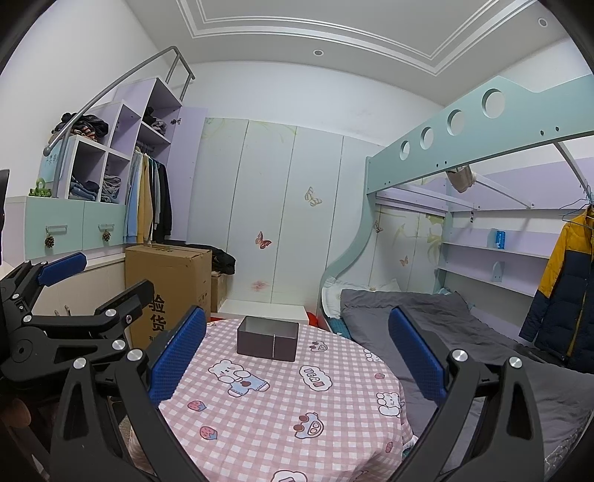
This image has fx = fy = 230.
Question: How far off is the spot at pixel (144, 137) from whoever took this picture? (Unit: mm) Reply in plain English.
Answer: In camera coordinates, the spot at pixel (144, 137) has a depth of 1278 mm.

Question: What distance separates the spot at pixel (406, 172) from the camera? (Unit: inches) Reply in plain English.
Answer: The spot at pixel (406, 172) lies at roughly 44.1 in from the camera.

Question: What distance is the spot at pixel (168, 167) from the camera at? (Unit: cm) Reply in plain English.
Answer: Seen from the camera, the spot at pixel (168, 167) lies at a depth of 152.8 cm.

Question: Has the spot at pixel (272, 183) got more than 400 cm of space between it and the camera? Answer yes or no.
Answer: No.

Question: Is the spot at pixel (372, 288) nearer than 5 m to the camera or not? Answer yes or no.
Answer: Yes.

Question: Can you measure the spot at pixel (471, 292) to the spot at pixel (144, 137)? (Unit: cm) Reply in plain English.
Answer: The spot at pixel (471, 292) and the spot at pixel (144, 137) are 279.6 cm apart.

